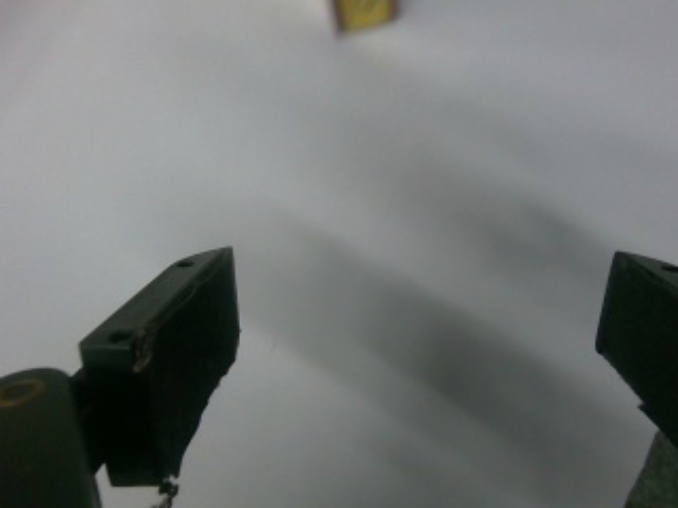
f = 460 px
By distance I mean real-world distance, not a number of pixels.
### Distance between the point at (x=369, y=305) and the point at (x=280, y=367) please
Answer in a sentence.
Going straight from the point at (x=369, y=305) to the point at (x=280, y=367) covers 0.035 m.

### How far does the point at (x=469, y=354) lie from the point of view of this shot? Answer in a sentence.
The camera sees the point at (x=469, y=354) at a depth of 0.147 m.

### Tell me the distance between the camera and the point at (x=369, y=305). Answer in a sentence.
The estimated depth of the point at (x=369, y=305) from the camera is 0.153 m.

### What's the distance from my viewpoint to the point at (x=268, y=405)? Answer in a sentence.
The distance between the lens and the point at (x=268, y=405) is 0.150 m.

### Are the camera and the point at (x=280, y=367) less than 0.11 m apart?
No

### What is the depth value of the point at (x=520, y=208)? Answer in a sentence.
From the viewpoint of this photo, the point at (x=520, y=208) is 0.153 m away.

